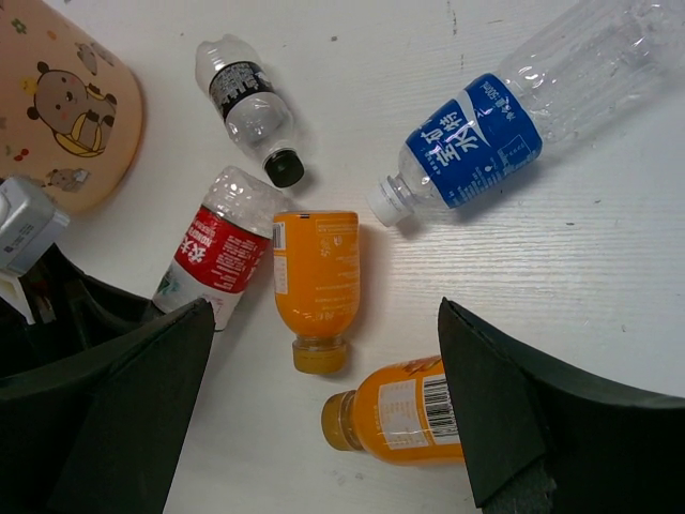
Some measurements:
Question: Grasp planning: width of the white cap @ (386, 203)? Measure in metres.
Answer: 0.020 metres

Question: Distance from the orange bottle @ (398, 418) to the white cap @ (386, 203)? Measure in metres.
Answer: 0.140 metres

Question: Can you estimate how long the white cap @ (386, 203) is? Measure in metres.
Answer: 0.029 metres

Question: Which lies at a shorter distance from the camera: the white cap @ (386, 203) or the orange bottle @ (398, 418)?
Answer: the orange bottle

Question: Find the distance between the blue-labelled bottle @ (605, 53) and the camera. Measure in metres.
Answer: 0.283 metres

